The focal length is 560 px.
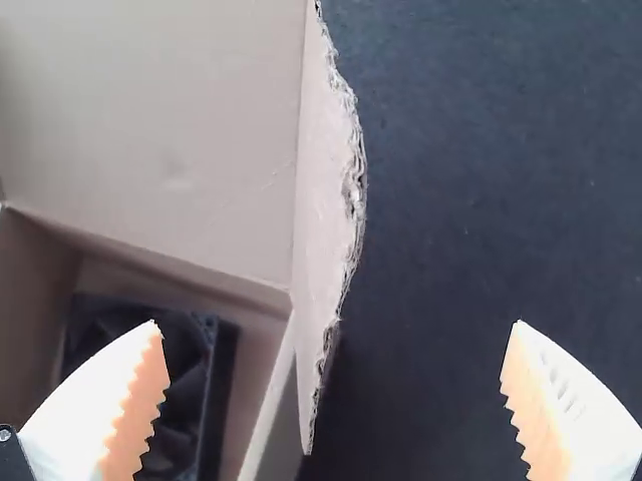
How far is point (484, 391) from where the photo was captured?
0.264 metres

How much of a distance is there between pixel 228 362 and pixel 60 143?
13.9cm

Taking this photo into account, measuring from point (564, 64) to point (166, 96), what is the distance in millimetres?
260

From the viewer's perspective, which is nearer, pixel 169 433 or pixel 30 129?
pixel 30 129

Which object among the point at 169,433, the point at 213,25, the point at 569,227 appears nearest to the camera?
the point at 213,25

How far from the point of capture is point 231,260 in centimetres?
20.8

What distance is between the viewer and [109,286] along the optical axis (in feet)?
1.011

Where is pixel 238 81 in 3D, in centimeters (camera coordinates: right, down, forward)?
(-2.8, -5.3, 16.3)

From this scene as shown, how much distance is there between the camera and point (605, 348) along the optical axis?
0.849 ft

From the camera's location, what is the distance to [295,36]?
0.147 m

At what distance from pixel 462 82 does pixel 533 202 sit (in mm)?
88

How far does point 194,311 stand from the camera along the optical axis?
0.968 feet

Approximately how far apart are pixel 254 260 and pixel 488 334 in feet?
0.442

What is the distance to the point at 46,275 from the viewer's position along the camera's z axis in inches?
11.08

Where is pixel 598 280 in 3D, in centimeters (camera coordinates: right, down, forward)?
(14.8, 1.5, 27.0)

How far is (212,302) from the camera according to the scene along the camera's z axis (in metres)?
0.295

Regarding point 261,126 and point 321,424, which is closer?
point 261,126

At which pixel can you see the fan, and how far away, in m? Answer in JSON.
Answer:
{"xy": [192, 402], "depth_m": 0.258}
